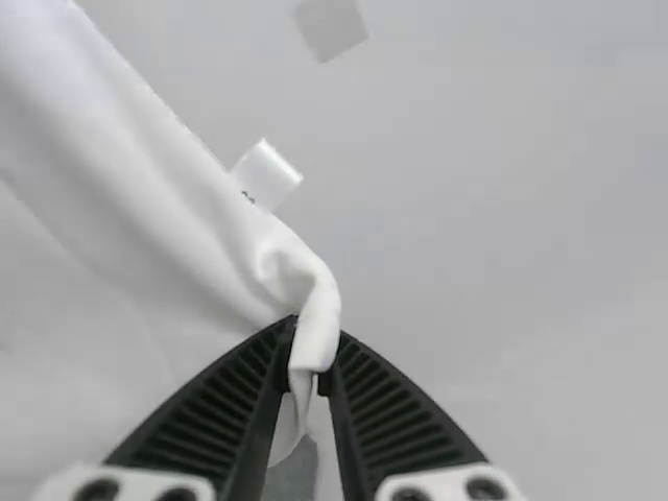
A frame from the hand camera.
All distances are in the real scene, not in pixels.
1. What's the distance between the spot at pixel (x=321, y=64) and the spot at pixel (x=221, y=33)?
~112 millimeters
2. Depth-wise, how much farther is the spot at pixel (x=221, y=33) than the spot at pixel (x=412, y=437)?
~422 millimeters
3. What's the camera's distance to the spot at pixel (x=447, y=365)?
~459 millimeters
